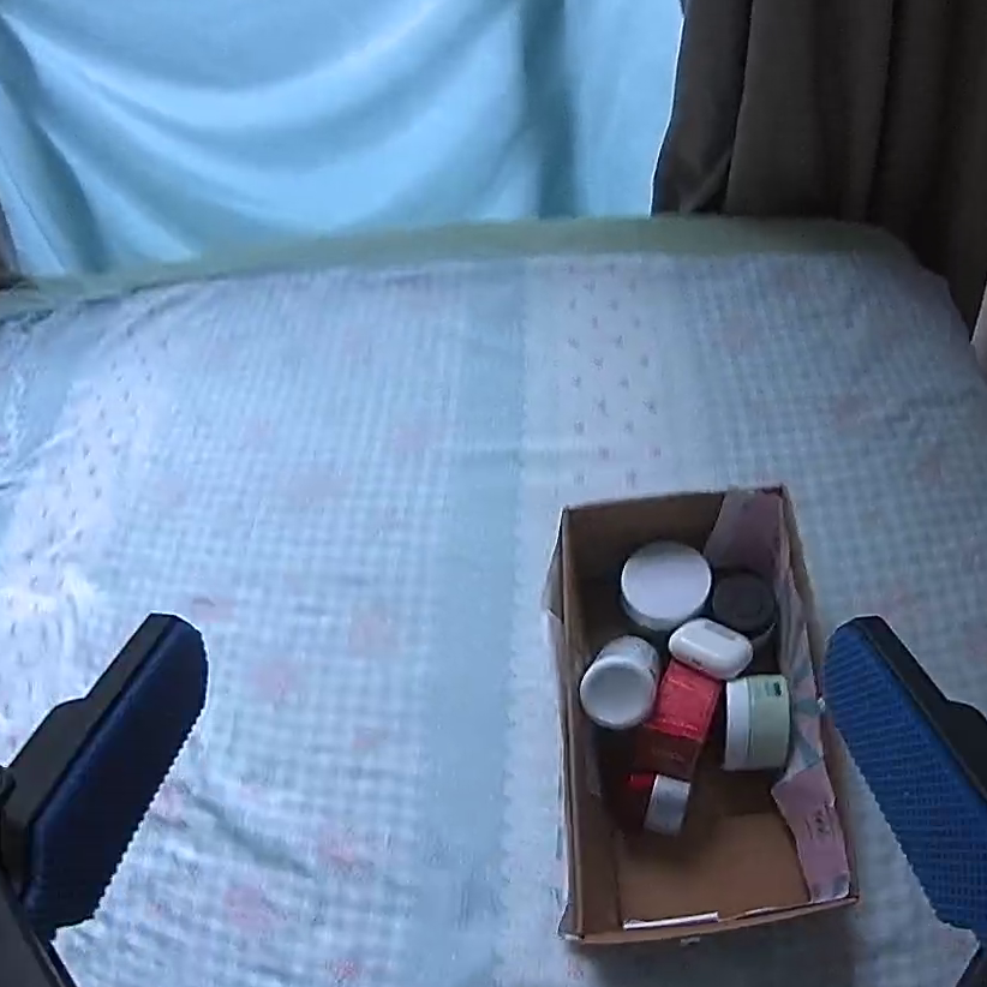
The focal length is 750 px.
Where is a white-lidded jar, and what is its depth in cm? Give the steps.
Location: (668, 581)
Opposite edges: (620, 587), (711, 587)
Size in pixels = 711 - 620 = 91 px
Actual size: about 7.0 cm
Distance = focal length * actual size / size in pixels = 750 * 7.0 / 91 = 57.7 cm
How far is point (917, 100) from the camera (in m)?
0.828
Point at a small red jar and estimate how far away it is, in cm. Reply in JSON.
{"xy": [656, 800], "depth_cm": 44.6}
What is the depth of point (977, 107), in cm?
77.0
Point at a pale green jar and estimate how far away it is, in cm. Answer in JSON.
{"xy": [755, 722], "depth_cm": 45.6}
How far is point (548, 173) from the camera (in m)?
1.178
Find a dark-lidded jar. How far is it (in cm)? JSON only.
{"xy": [746, 602], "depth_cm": 53.4}
